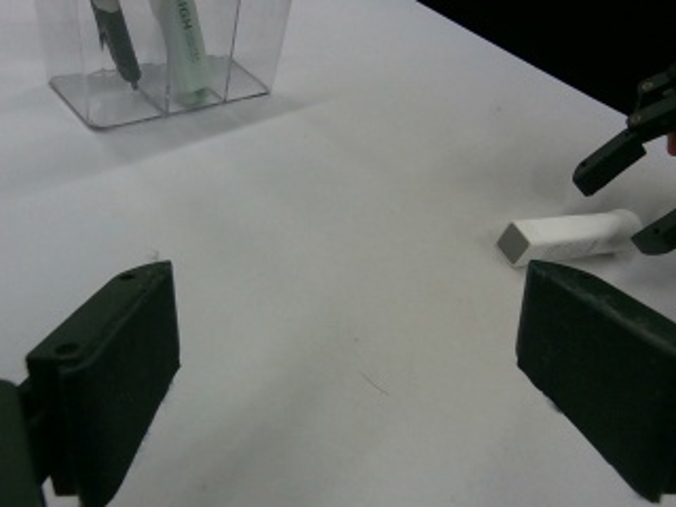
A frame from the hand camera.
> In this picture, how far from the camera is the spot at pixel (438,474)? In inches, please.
6.4 in
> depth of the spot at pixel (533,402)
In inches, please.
7.7 in
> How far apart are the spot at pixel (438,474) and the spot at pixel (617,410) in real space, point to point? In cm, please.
10.1 cm
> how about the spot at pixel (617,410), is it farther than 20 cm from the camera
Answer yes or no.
no
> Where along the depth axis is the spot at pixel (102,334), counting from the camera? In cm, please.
6.7 cm
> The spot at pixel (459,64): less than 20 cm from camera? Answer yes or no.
no
